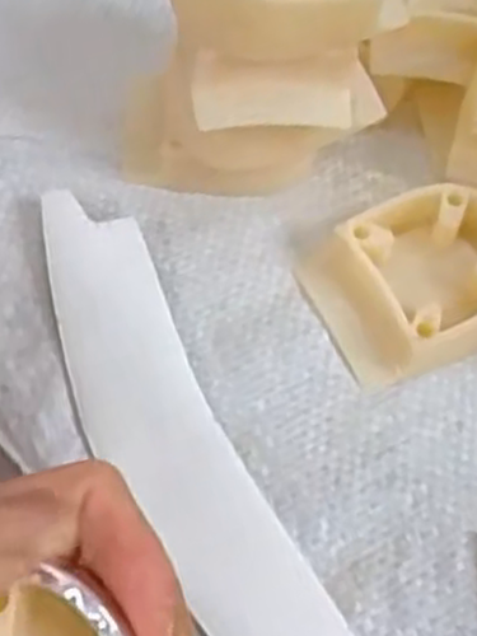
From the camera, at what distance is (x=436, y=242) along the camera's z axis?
298mm

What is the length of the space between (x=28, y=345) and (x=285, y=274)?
0.080 meters

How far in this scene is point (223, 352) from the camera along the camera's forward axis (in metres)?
0.279

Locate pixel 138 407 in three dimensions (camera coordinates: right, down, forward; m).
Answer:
(-0.028, 0.024, 0.266)

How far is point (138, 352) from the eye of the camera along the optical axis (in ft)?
0.893

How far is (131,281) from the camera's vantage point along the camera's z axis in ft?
0.913

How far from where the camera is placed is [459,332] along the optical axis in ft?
0.898

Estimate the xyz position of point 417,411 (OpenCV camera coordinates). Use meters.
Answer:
(0.051, 0.026, 0.280)

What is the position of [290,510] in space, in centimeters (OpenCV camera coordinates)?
(1.3, 5.0, 26.3)

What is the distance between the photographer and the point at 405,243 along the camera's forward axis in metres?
0.298

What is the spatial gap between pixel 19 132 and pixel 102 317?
0.246 feet

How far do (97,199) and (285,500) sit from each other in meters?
0.108

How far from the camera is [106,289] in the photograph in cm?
27.6

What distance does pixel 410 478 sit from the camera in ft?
0.882

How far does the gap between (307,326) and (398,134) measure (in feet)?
0.267

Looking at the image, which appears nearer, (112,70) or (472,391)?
(472,391)

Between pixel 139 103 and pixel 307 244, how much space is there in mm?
72

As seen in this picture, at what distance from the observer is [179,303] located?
0.284 m

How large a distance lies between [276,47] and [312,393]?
98 mm
